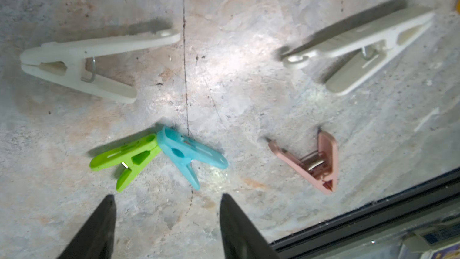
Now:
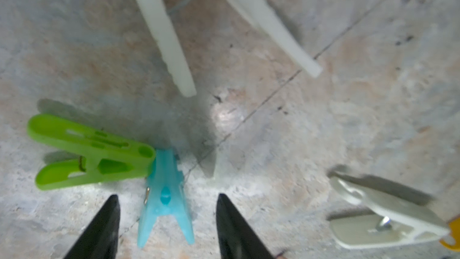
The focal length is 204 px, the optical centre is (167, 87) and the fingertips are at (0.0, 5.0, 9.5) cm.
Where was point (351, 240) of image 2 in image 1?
[346, 85]
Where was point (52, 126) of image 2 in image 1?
[101, 159]
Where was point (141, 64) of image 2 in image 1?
[110, 102]
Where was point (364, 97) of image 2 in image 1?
[241, 5]
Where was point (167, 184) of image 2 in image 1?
[172, 147]
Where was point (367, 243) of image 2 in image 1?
[359, 79]
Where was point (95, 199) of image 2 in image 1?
[156, 180]
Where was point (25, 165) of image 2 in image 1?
[111, 186]
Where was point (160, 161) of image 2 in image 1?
[159, 138]
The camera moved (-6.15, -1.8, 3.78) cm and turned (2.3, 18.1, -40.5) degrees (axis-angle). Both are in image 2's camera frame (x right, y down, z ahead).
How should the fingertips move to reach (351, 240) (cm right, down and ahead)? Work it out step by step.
Match in image 1: (346, 85)
Lens distortion: small
Corrected for the turn = (346, 85) rotated by (-2.3, -18.1, 40.5) degrees = (224, 171)
Shift in x = 224 - 351 = -127 px
Pixels from centre = 224 - 167 = 57 px
Depth = (focal length * move right - pixels from centre * move ahead) / shift = (204 * (-6.15) - 57 * 3.78) / (-127) = (-1254.6 - 215.46) / (-127) = -1470.06 / (-127) = 11.6 cm
Right of the camera ~ 10.6 cm
Down from the camera ~ 8.2 cm
From the fingertips = (right, down, depth) - fingertips = (10.6, 8.2, 11.6) - (0.0, 5.0, 9.5) = (10.6, 3.2, 2.1) cm
Between the fingers? no
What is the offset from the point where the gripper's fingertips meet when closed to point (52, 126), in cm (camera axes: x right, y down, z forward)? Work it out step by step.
Match in image 1: (101, 159)
Lens distortion: small
Corrected for the turn = (101, 159) rotated by (-2.3, -18.1, 40.5) degrees = (-22, 85)
Shift in x = -22 - 52 = -74 px
Pixels from centre = -22 - 167 = -189 px
Depth = (focal length * move right - pixels from centre * move ahead) / shift = (204 * (-6.15) - (-189) * 3.78) / (-74) = (-1254.6 - (-714.42)) / (-74) = -540.18 / (-74) = 7.3 cm
Right of the camera = (x - centre x) * depth / focal length = (52 - 167) * 7.3 / 204 = -4.1 cm
Down from the camera = (y - centre y) * depth / focal length = (126 - 87) * 7.3 / 204 = 1.4 cm
From the fingertips = (right, down, depth) - fingertips = (-4.1, 1.4, 7.3) - (0.0, 5.0, 9.5) = (-4.1, -3.6, -2.2) cm
Between the fingers? no
